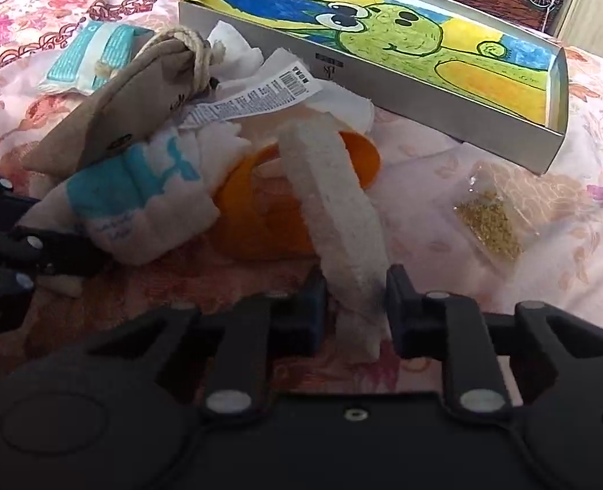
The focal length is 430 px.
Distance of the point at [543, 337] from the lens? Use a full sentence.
Relative to the camera, the point at [543, 337] sits at a depth of 7.3 centimeters.

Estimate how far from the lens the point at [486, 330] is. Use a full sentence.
The point at [486, 330] has a depth from the camera of 8.1 centimeters.

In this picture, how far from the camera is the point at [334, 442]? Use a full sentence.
The point at [334, 442] sits 5.5 centimeters from the camera.

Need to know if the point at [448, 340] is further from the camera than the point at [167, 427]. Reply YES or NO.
YES

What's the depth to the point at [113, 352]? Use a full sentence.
The camera is separated from the point at [113, 352] by 7.9 centimeters.

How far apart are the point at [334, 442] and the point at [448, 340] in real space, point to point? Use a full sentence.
The actual distance between the point at [334, 442] and the point at [448, 340] is close to 3.4 centimeters.

